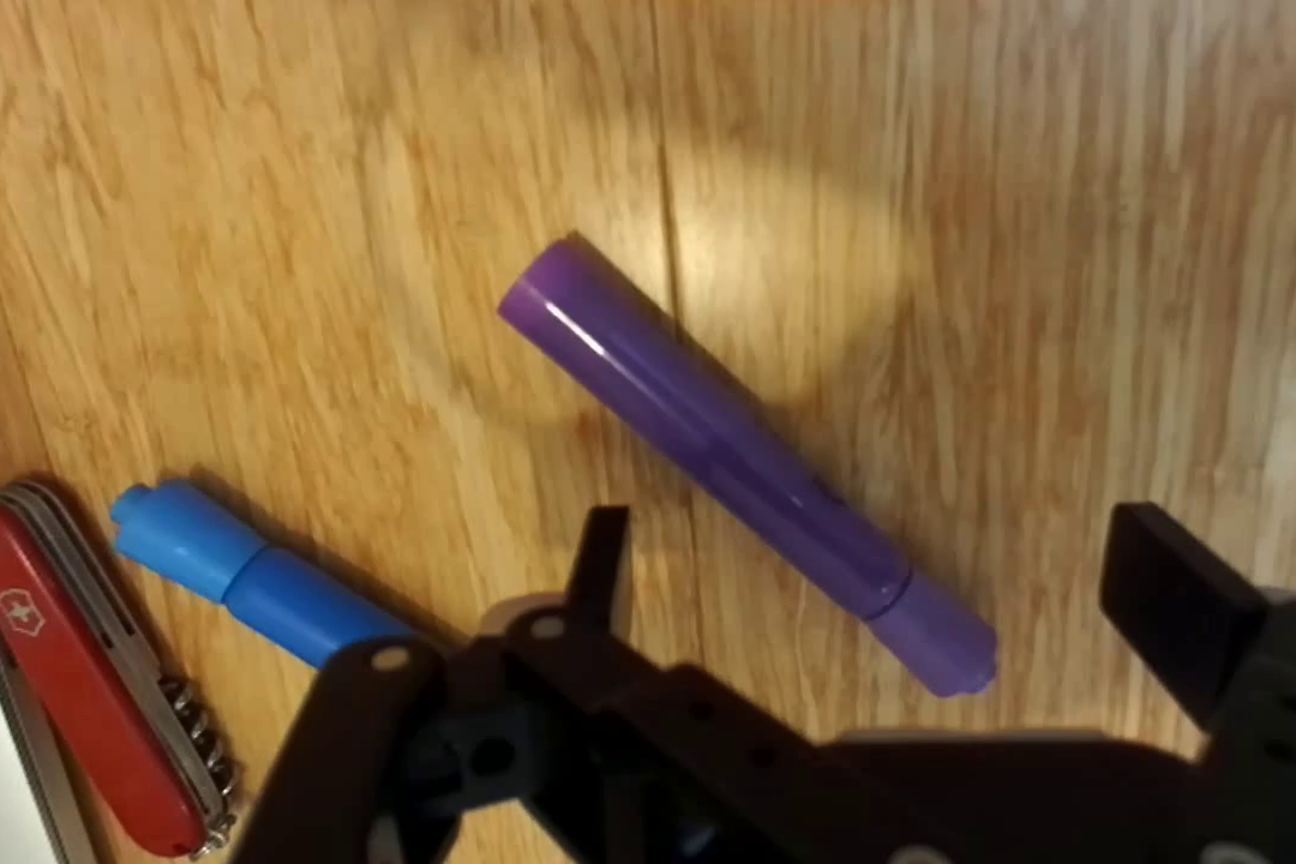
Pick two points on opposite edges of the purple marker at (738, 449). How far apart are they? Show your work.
Actual size ~ 12.5 cm
Edge pixels: (530, 267), (994, 673)
Size in pixels = sqrt((994 - 530)**2 + (673 - 267)**2) = 617 px
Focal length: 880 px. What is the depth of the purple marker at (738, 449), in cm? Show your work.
Depth = focal length * actual size / size in pixels = 880 * 12.5 / 617 = 17.8 cm
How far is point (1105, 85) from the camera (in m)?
0.16
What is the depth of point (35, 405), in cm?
18.9
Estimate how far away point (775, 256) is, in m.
0.17
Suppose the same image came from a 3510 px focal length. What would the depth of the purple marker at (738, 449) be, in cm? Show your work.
Depth = focal length * actual size / size in pixels = 3510 * 12.5 / 617 = 71.1 cm
